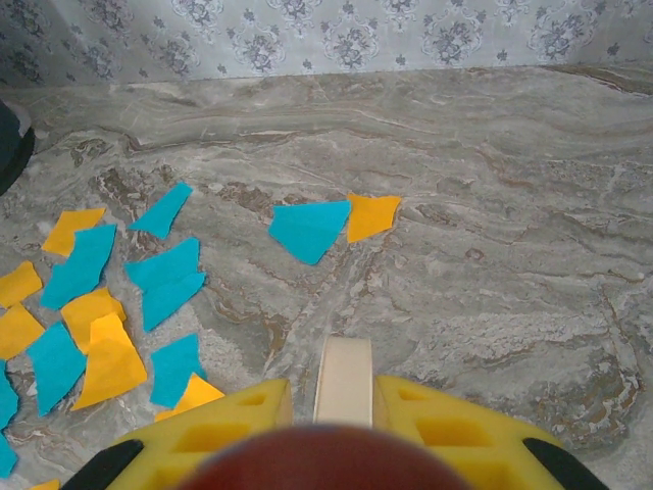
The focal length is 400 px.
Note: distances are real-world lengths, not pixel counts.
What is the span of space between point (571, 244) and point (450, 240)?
0.098 metres

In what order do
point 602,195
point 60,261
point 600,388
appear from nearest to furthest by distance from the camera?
point 600,388
point 602,195
point 60,261

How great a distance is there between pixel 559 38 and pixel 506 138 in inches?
5.59

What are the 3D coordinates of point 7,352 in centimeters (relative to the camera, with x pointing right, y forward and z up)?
(-28.1, 34.6, -9.4)

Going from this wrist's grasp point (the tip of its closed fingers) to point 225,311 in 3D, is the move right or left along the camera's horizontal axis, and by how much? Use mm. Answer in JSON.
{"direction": "left", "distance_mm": 88}

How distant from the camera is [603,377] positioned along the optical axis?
27.2cm

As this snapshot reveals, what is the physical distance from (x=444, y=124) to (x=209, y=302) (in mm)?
304

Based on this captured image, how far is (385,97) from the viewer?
467mm

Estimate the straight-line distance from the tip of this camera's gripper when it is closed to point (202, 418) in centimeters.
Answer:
3.2

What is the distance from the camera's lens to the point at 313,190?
1.319 feet

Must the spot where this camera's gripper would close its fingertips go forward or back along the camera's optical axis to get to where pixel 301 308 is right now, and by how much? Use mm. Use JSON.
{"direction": "forward", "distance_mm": 238}

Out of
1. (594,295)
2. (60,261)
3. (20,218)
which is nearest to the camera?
(594,295)

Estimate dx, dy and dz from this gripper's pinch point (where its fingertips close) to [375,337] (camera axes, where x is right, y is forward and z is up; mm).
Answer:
(36, 216, -36)

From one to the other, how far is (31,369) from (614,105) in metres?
0.609

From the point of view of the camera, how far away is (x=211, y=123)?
485 mm

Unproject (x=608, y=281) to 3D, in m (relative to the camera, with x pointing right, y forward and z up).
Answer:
(0.219, 0.308, -0.028)

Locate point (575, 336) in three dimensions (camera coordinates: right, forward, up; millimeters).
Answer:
(182, 289, -67)

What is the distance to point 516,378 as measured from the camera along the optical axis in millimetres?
279

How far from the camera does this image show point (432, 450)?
0.198ft

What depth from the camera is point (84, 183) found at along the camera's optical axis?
45.7cm

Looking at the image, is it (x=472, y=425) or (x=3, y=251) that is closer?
(x=472, y=425)

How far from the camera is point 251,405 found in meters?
0.077

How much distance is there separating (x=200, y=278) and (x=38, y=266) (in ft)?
0.587

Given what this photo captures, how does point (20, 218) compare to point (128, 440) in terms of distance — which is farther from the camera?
point (20, 218)

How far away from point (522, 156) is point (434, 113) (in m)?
0.107

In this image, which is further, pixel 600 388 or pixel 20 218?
pixel 20 218

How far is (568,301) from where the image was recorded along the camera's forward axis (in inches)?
11.97
